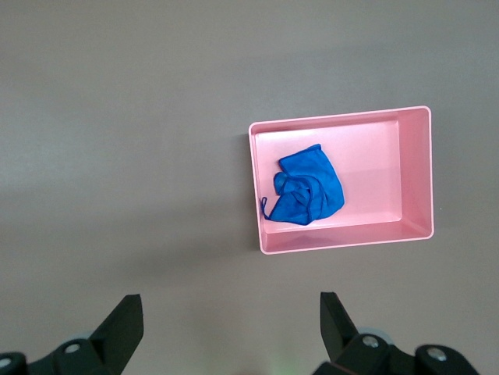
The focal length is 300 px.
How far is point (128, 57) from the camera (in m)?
0.61
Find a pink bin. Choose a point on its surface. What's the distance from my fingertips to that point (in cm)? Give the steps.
Where the fingertips would meet: pixel (231, 298), depth ≈ 16.4 cm
Pink bin: pixel (378, 150), depth ≈ 63.1 cm
Ahead = object depth - fingertip depth = 63.1 - 16.4 = 46.7 cm
Right of the fingertips ≈ 27.7 cm
Down from the fingertips ≈ -14.0 cm
Total distance = √(ahead² + right² + down²) = √(46.7² + 27.7² + (-14.0)²) = 56.1 cm
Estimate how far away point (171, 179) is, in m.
0.65
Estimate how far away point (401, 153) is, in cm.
62.0
